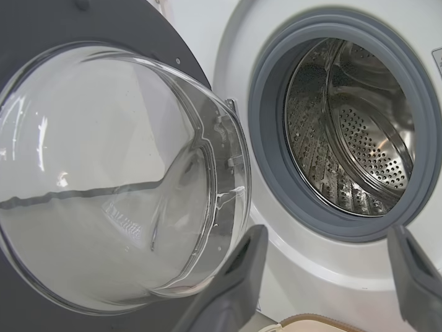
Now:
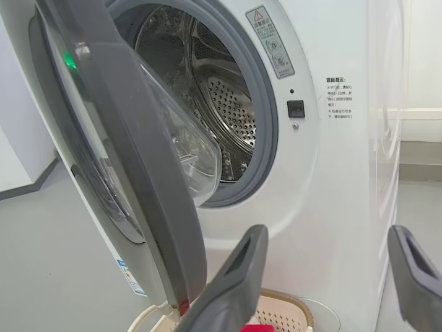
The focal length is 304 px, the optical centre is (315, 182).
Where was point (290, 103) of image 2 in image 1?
out of view
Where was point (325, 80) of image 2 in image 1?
out of view
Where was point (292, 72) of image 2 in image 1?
out of view
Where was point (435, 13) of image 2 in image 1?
out of view
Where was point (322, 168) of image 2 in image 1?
out of view
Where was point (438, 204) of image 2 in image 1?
out of view
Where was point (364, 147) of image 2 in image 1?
out of view
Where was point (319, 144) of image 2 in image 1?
out of view
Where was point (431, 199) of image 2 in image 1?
out of view
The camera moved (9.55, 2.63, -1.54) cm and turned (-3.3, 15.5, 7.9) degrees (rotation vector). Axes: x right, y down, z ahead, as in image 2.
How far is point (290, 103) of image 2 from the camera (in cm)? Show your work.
Same point in image 1: out of view, so can't triangulate
Estimated depth ~ 38.5 cm
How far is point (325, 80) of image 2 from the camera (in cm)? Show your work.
Same point in image 1: out of view, so can't triangulate
Estimated depth ~ 34.0 cm
